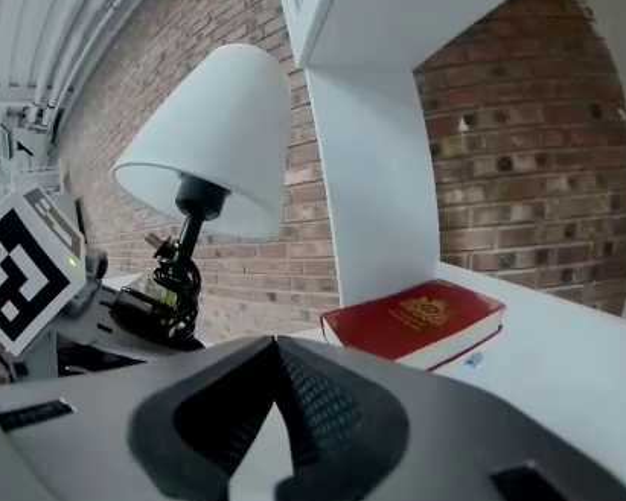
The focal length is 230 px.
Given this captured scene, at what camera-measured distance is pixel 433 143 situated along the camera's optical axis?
508 mm

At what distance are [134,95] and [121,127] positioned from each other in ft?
0.81

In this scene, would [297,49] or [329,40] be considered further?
[297,49]

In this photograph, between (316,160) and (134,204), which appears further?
(134,204)

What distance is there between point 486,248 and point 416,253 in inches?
9.43

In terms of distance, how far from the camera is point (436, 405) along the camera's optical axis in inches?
2.21

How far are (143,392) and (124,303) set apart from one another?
0.14 m

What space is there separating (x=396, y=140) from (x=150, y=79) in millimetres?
1274

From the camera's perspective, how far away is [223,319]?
3.215ft

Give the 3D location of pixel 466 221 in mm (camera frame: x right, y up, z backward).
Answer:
(384, 65, -528)

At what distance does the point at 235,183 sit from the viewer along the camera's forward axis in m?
0.14

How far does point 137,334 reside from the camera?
132mm

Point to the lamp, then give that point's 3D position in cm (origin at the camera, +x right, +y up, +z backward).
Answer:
(210, 139), at (-6.7, 7.4, -13.2)

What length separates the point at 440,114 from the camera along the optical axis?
0.48m

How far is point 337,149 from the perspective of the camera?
382 millimetres

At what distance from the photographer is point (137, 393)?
50 mm

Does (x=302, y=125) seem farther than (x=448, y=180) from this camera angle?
Yes

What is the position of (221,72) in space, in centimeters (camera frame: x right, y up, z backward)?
(-7.2, 14.7, -14.7)
